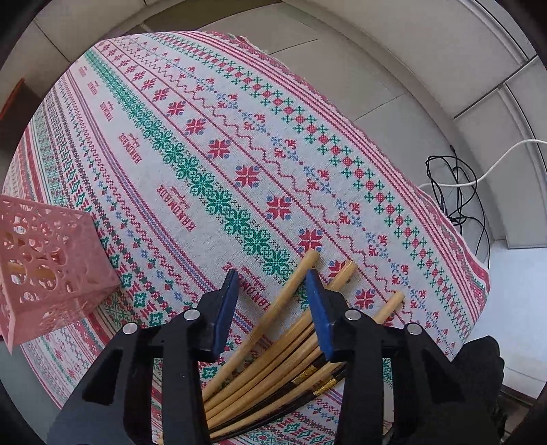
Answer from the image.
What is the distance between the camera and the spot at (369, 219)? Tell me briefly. Estimated at 133 millimeters.
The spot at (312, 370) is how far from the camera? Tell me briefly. Depth: 120 millimeters.
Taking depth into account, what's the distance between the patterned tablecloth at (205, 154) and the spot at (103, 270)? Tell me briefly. Best guess: 113 millimeters.
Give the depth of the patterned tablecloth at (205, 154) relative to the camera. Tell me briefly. Approximately 135 millimeters.
